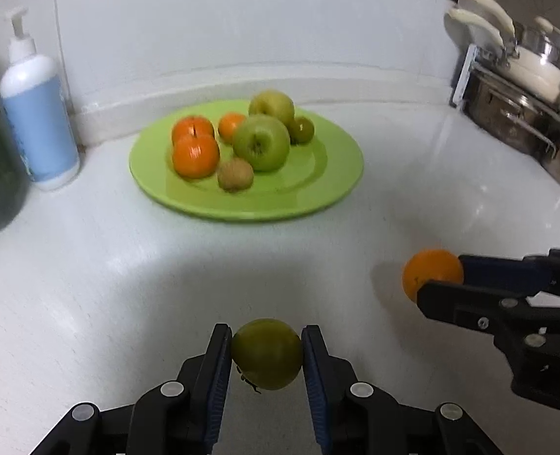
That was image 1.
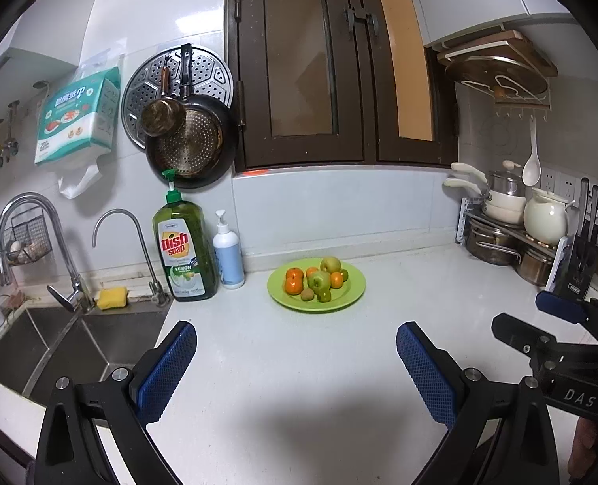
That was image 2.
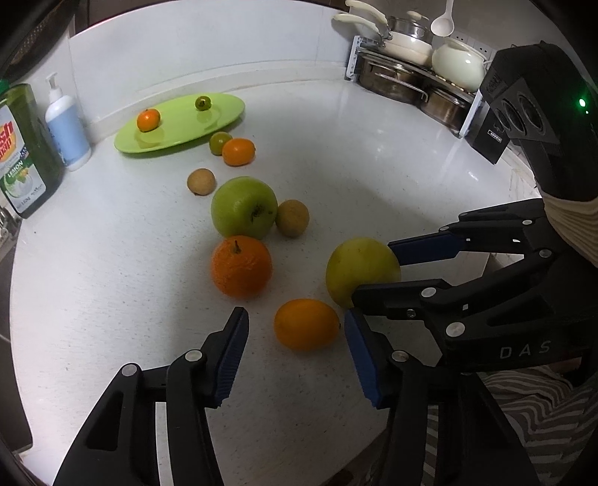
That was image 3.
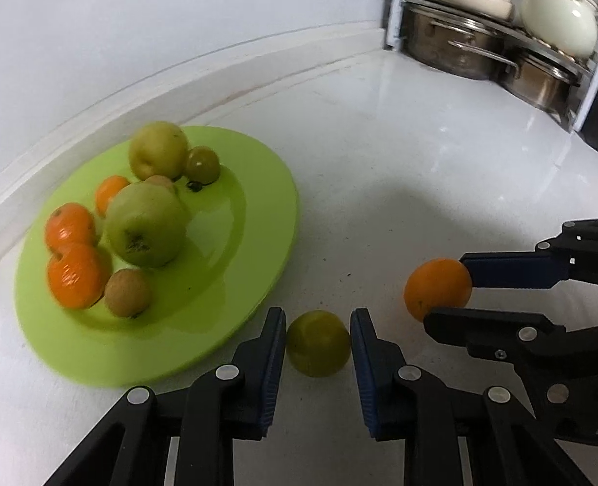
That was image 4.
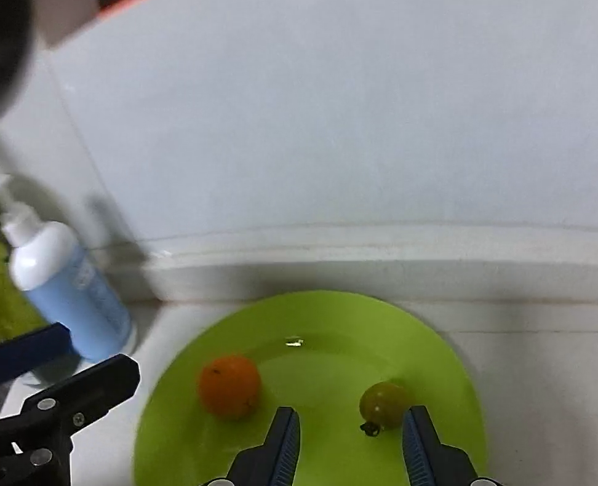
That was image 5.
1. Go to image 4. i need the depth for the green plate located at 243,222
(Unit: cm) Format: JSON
{"estimate_cm": 18.7}
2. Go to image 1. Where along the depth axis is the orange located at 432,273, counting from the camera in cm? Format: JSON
{"estimate_cm": 13.3}
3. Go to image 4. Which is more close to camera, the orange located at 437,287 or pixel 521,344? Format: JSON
{"estimate": "pixel 521,344"}
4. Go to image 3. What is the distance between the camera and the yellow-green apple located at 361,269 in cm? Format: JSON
{"estimate_cm": 12.7}
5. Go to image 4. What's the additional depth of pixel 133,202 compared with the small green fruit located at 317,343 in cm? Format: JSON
{"estimate_cm": 2.5}
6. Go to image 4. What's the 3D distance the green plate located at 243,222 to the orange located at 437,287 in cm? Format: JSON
{"estimate_cm": 12.1}
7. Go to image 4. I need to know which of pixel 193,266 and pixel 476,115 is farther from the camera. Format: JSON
{"estimate": "pixel 476,115"}
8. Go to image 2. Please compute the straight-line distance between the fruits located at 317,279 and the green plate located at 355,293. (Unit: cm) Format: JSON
{"estimate_cm": 8.6}
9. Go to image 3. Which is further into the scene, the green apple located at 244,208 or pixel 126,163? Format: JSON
{"estimate": "pixel 126,163"}
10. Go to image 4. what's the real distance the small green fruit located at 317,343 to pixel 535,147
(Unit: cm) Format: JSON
{"estimate_cm": 38.4}
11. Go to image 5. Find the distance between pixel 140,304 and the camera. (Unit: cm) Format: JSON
{"estimate_cm": 35.3}
